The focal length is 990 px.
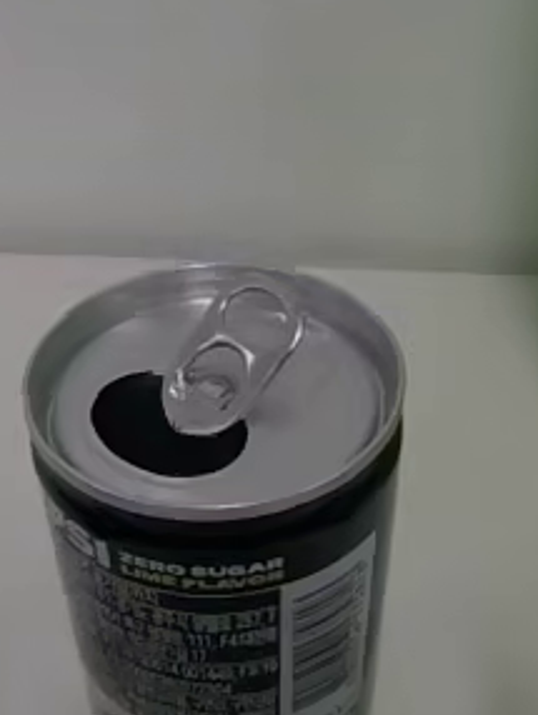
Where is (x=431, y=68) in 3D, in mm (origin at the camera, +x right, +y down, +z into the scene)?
(50, -88, 306)

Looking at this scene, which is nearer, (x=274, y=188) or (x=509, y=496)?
(x=509, y=496)

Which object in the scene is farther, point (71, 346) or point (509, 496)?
point (509, 496)

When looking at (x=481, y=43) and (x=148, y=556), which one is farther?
(x=481, y=43)

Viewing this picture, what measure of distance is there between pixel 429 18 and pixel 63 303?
147mm

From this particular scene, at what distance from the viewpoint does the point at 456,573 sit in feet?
0.787

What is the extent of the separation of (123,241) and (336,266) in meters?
0.077

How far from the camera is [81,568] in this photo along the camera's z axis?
0.133 metres

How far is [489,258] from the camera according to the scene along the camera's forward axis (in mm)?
347

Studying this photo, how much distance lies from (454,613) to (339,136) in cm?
16.3

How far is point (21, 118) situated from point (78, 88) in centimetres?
2.4

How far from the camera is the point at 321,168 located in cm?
33.2

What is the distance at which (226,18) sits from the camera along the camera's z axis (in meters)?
0.305

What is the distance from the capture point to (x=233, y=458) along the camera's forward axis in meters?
0.125

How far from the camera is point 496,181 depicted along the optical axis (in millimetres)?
327

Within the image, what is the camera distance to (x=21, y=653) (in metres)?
0.221

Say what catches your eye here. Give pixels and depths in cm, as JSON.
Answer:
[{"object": "can", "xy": [218, 571], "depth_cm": 12.1}]

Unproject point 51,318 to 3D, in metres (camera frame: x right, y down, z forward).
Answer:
(-0.072, -0.013, 0.326)
